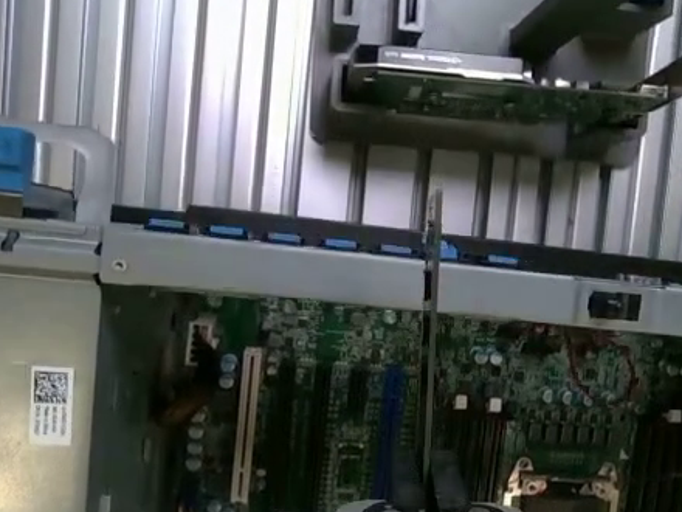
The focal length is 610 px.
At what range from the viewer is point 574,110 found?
0.327m

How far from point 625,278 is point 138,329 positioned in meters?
0.275

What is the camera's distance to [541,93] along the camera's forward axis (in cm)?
30.4

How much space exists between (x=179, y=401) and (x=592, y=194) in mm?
281

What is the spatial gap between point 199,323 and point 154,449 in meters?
0.069

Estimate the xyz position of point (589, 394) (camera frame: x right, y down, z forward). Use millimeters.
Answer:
(154, 86, 365)

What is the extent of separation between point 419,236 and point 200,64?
0.527 feet

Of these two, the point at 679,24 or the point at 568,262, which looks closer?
the point at 568,262

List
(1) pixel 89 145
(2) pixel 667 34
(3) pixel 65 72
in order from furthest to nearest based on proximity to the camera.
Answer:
(2) pixel 667 34, (3) pixel 65 72, (1) pixel 89 145

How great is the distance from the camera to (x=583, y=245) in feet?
1.271

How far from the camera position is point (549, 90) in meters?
0.300

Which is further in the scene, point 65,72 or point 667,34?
point 667,34

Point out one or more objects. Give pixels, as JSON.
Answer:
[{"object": "ram", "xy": [431, 331]}]

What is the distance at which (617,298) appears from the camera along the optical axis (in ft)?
0.695

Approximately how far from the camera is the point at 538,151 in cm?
38.1

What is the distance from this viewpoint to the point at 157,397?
0.310m

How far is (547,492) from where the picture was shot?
1.201 ft

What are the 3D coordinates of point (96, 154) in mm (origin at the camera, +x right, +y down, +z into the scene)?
(-89, -37, 229)
